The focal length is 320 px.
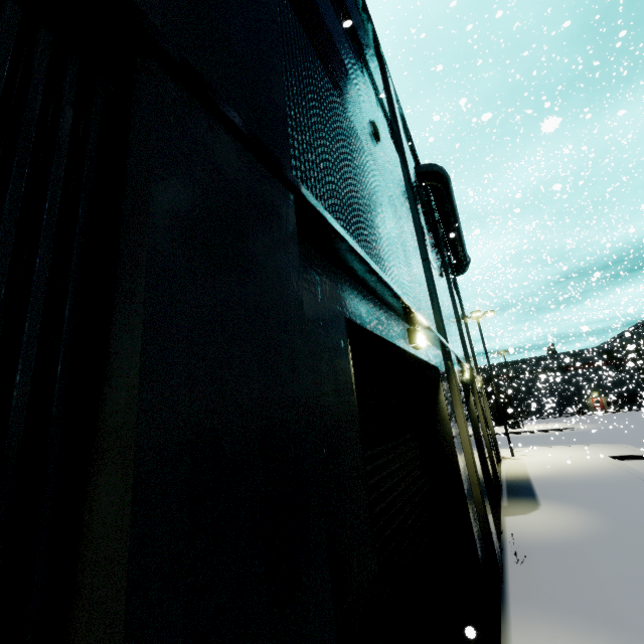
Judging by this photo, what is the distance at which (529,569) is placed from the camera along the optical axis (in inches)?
275

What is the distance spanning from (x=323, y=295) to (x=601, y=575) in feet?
28.3

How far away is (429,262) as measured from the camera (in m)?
8.73

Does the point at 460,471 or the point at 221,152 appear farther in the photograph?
the point at 460,471

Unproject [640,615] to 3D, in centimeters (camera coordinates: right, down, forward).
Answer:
(515, 474, 521)

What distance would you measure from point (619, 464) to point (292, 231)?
69.9 feet

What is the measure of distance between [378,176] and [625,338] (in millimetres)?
98601

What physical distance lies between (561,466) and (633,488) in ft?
17.1

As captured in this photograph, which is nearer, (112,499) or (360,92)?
(112,499)

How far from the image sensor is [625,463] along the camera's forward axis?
16969 mm

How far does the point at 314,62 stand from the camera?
3855 mm

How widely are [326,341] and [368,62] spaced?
9.59 metres

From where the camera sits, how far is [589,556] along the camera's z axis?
723 centimetres

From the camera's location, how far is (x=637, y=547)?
7402mm

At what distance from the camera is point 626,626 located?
500 cm

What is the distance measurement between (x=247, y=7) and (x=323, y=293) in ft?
6.10

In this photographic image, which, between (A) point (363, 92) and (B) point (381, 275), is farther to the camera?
(A) point (363, 92)

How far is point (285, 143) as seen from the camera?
6.63ft

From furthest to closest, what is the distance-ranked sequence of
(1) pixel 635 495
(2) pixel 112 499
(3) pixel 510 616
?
(1) pixel 635 495
(3) pixel 510 616
(2) pixel 112 499

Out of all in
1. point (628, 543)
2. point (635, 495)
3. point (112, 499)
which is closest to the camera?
point (112, 499)

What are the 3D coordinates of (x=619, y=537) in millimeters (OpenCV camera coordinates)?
(7384, 5360, 7996)

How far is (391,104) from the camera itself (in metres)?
10.4

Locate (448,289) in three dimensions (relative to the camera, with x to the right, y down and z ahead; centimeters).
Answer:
(634, -164, 1616)
